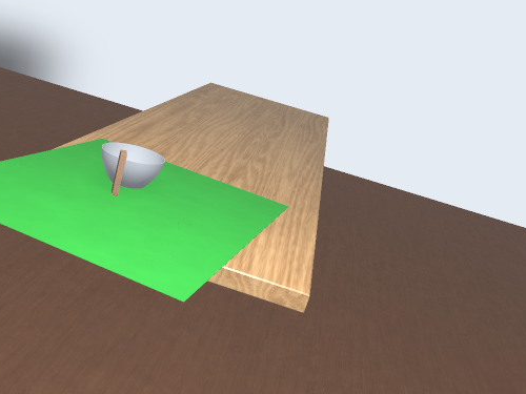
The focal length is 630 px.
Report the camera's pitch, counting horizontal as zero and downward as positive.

about 16°

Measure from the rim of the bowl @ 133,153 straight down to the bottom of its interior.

about 4.8 centimetres

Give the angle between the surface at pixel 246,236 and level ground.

about 1°

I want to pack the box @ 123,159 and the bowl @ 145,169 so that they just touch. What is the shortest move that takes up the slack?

about 0.9 centimetres

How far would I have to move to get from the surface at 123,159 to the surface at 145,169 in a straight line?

about 5.8 centimetres

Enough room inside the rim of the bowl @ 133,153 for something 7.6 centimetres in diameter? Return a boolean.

true

